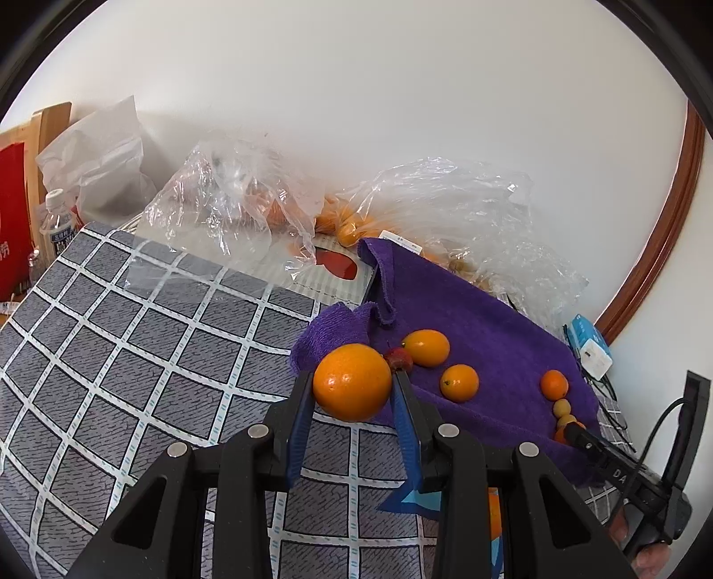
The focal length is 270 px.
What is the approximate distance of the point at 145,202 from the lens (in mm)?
334

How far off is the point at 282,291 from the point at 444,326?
0.581 feet

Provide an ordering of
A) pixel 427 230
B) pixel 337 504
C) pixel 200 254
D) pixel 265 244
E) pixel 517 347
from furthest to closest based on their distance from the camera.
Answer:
1. pixel 427 230
2. pixel 517 347
3. pixel 265 244
4. pixel 200 254
5. pixel 337 504

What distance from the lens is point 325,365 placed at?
11.0cm

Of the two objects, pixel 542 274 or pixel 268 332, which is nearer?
pixel 268 332

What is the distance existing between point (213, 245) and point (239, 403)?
0.145 m

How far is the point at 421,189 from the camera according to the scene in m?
0.351

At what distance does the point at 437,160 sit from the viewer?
0.319m

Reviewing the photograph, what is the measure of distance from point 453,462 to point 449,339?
0.225 m

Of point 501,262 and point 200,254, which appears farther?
point 501,262

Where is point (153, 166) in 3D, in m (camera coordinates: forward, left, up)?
(0.366, 0.380, 0.271)

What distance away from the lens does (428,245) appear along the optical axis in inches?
13.95

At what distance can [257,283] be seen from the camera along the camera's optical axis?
21.9 cm

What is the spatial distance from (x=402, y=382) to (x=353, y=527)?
9.1 cm

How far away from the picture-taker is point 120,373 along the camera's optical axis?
12.0 centimetres

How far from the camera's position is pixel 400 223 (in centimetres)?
35.9

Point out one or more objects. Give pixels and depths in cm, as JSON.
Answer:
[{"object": "small red fruit", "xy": [399, 359], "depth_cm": 19.6}, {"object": "checked cloth", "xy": [134, 339], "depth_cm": 14.0}]

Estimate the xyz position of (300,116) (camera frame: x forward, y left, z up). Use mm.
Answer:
(334, 79, 291)
